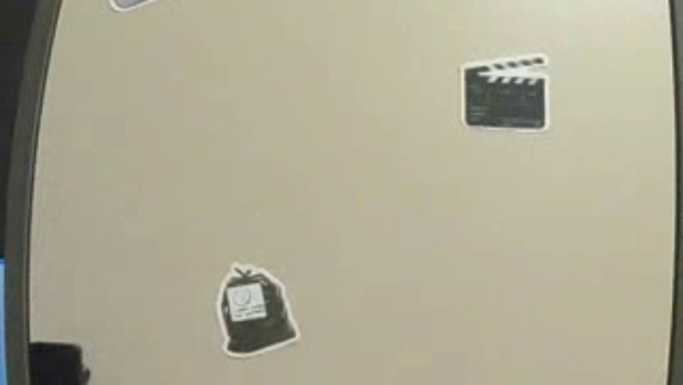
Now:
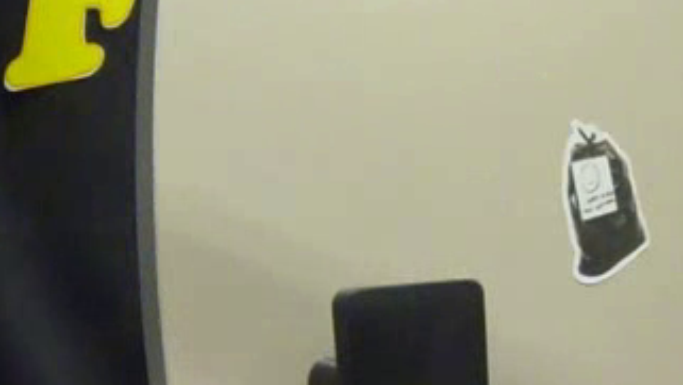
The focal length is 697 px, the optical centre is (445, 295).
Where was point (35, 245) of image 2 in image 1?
out of view
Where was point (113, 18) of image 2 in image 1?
out of view
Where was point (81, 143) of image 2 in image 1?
out of view
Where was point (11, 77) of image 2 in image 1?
out of view
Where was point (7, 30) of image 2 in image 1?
out of view
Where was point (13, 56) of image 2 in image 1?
out of view
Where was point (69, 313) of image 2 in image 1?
out of view
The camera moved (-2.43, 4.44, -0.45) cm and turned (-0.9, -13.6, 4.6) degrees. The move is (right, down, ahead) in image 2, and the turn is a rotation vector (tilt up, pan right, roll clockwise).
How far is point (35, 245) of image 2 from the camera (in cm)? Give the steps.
In image 1: out of view, so can't triangulate
Estimated depth ≈ 81.1 cm
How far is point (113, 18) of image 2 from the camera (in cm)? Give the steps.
In image 1: out of view, so can't triangulate
Estimated depth ≈ 80.6 cm
